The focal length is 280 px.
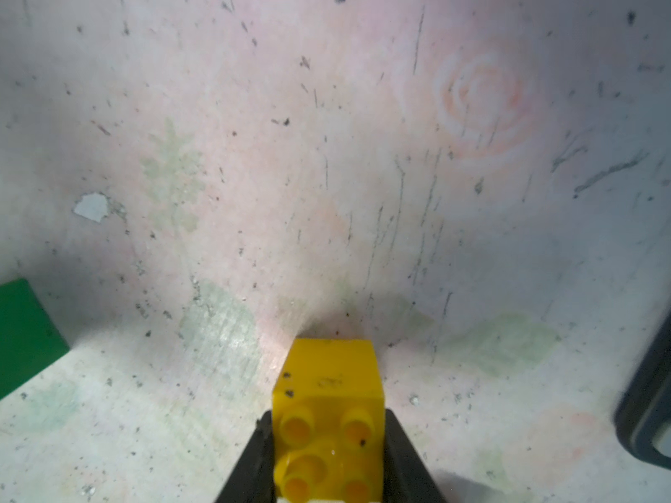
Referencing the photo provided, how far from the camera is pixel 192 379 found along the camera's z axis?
0.117 meters

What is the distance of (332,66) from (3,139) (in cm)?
11.5

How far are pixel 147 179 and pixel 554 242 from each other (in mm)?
158

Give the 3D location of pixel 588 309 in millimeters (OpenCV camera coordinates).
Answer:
(107, 23, 126)

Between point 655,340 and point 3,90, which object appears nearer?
point 3,90

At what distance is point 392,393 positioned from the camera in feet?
0.417

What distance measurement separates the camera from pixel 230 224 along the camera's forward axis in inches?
4.14

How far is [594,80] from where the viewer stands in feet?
0.348

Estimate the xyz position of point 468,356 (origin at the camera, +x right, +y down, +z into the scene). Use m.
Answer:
(0.058, 0.043, 0.126)

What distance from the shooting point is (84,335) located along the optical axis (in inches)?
4.29

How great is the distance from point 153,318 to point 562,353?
176mm

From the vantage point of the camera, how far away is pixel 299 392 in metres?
0.077

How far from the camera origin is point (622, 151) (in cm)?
11.3

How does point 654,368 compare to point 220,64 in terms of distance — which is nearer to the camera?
point 220,64

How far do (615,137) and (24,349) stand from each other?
226mm

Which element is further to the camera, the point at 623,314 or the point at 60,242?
the point at 623,314

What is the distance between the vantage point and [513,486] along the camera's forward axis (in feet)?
0.475

